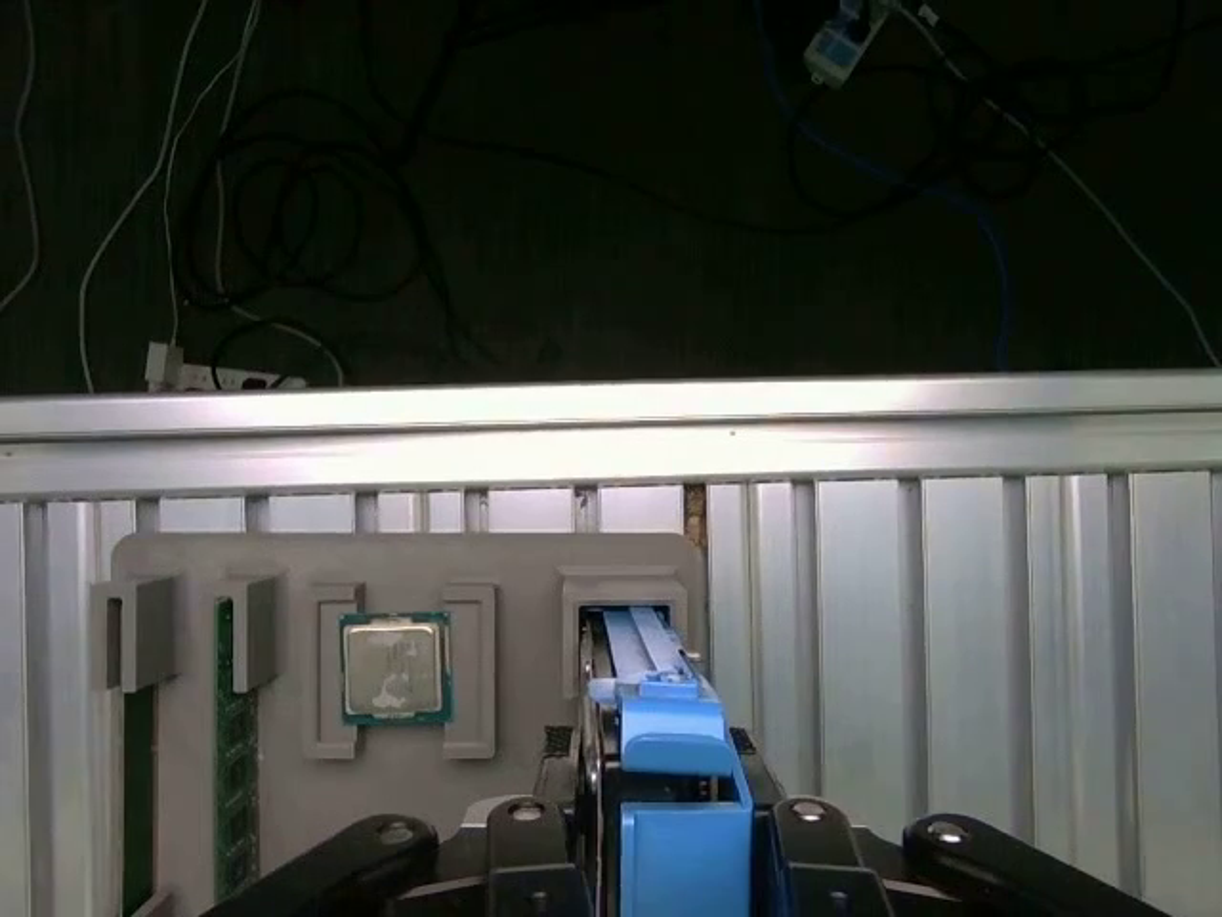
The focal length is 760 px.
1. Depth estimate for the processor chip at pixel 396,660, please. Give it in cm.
Approximately 25.3 centimetres
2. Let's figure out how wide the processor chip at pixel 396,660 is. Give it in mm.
Approximately 35 millimetres
